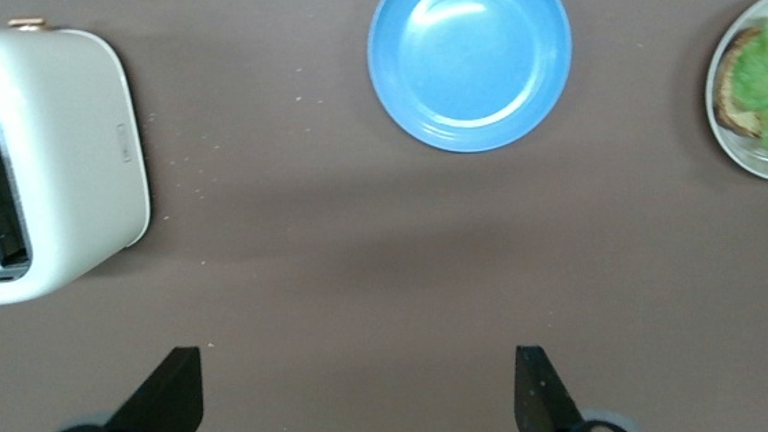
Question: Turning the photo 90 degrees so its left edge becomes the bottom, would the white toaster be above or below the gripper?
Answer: Below.

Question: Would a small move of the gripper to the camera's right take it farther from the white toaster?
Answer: Yes.

